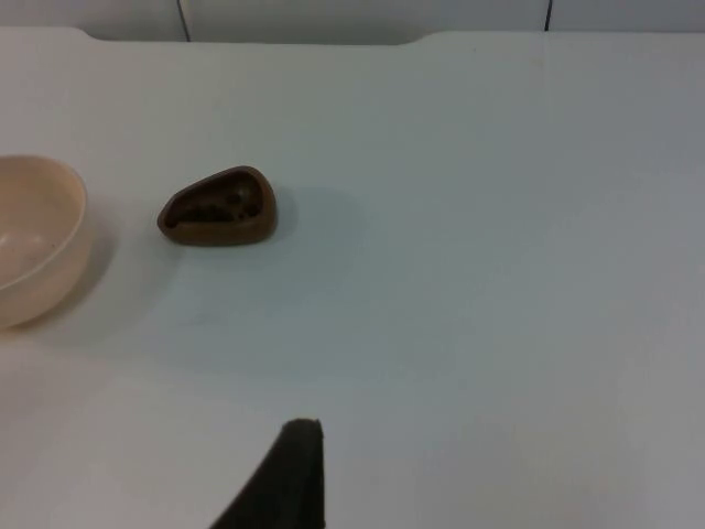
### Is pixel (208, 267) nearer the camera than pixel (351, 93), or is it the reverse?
pixel (208, 267)

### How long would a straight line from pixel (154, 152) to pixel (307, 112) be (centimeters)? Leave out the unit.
14.8

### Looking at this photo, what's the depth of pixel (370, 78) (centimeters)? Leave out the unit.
67.6

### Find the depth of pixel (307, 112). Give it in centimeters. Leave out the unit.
64.6

